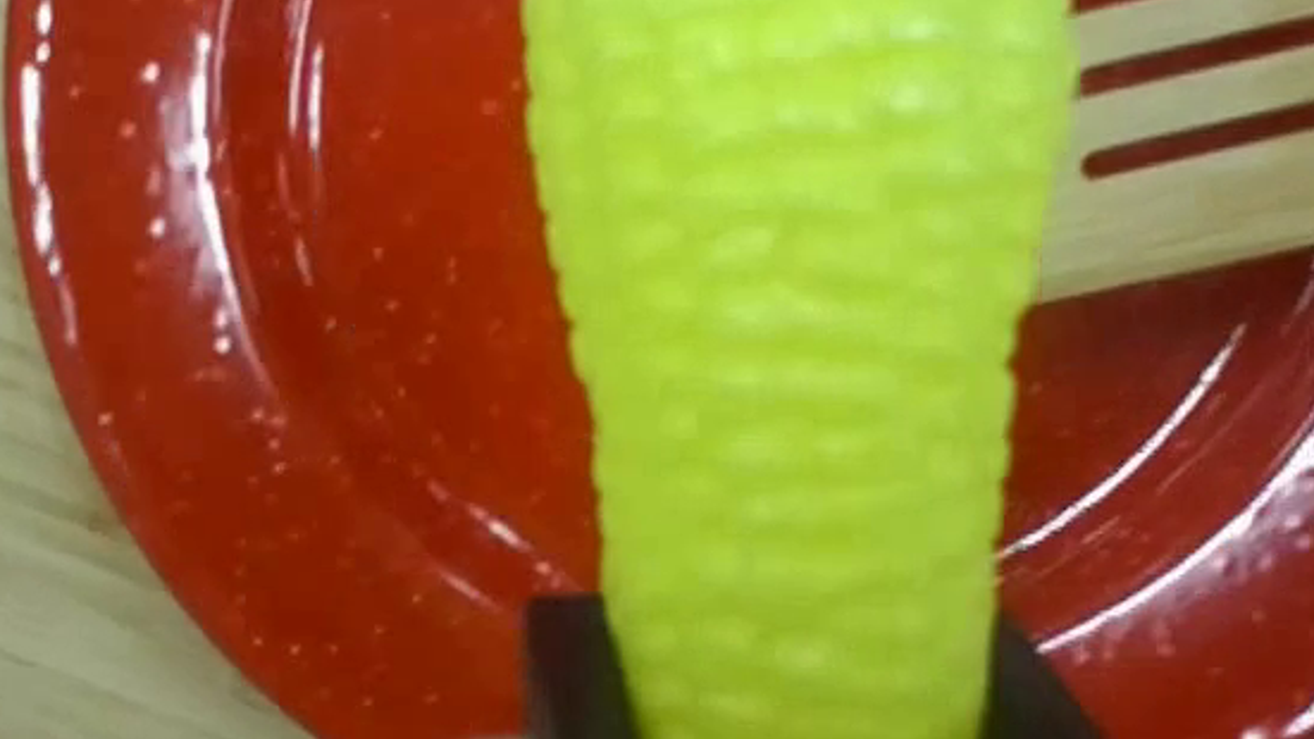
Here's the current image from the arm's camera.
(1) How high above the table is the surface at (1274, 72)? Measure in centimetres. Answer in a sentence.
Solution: Its height is 3.0 cm.
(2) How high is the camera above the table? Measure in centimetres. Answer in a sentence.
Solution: It's 30.0 cm up.
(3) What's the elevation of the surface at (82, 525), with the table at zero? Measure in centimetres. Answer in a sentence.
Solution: Its height is 0.0 cm.
